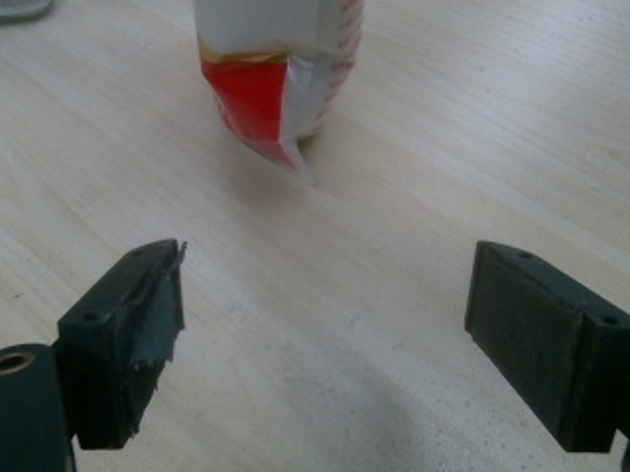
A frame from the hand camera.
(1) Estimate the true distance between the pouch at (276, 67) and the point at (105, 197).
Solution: Somewhere around 91 mm.
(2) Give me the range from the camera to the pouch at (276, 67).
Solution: That's 133 mm.
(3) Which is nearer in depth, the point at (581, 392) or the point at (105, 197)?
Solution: the point at (581, 392)
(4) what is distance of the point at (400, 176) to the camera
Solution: It's 187 mm away.
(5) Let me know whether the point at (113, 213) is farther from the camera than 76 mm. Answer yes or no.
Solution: Yes
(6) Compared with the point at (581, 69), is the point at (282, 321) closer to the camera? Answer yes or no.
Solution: Yes
